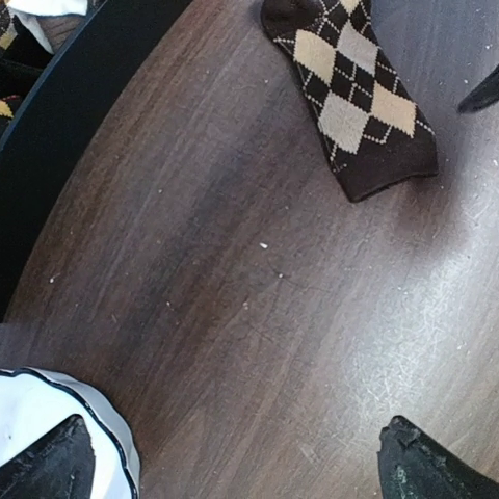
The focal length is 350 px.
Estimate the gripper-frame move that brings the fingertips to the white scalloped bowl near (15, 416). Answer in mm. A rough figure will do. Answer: 167 millimetres to the left, 109 millimetres down, 81 millimetres forward
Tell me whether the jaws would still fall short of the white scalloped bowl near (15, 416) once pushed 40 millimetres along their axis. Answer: Yes
